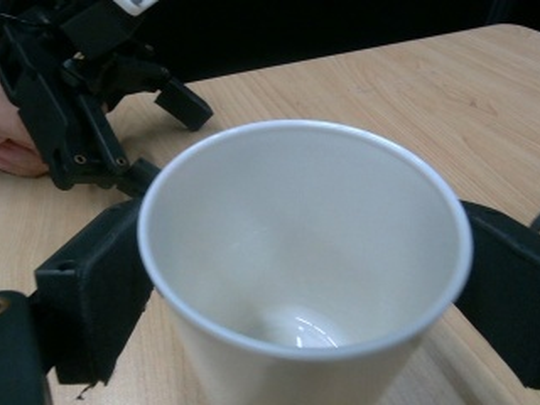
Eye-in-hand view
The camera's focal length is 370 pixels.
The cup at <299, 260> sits 14 centimetres from the camera.
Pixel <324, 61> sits 39 centimetres from the camera.
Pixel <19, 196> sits 24 centimetres from the camera.
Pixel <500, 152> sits 27 centimetres from the camera.
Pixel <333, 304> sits 15 centimetres from the camera.
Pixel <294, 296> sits 15 centimetres from the camera.
